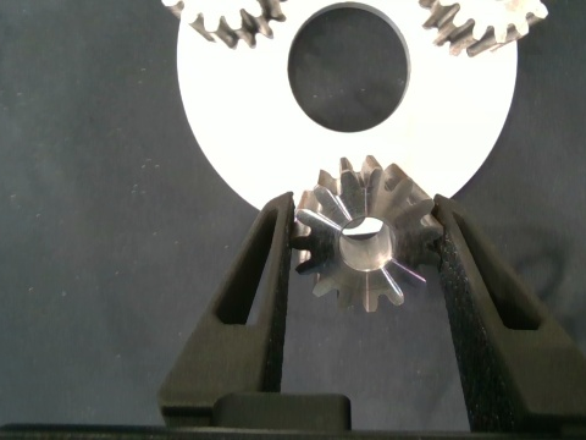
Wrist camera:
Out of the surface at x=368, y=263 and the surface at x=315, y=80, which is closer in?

The surface at x=368, y=263

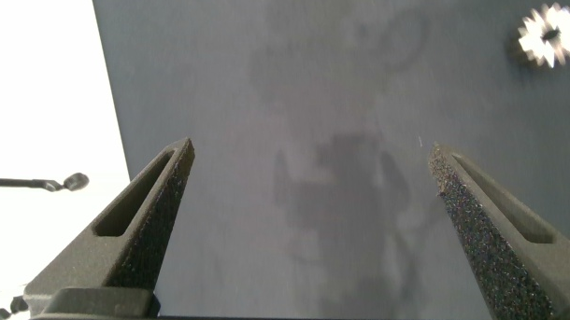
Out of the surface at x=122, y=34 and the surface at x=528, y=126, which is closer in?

The surface at x=528, y=126

